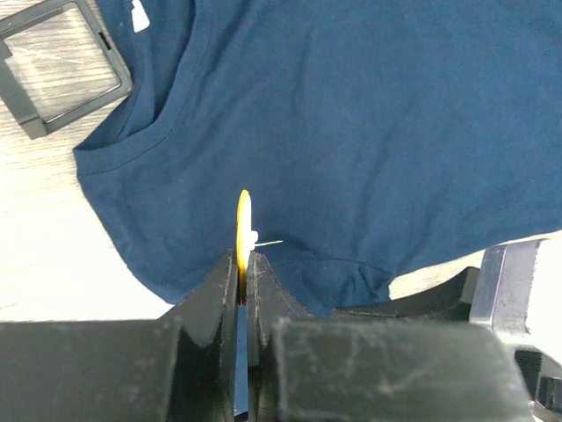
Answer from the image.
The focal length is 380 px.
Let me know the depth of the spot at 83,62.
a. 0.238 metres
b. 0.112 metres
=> a
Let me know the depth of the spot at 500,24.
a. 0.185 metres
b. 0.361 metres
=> b
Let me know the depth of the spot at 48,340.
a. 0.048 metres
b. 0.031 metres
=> b
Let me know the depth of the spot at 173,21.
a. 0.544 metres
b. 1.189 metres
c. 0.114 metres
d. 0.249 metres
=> d
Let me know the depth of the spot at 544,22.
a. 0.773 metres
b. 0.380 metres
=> b
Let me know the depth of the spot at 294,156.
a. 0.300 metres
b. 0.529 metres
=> a
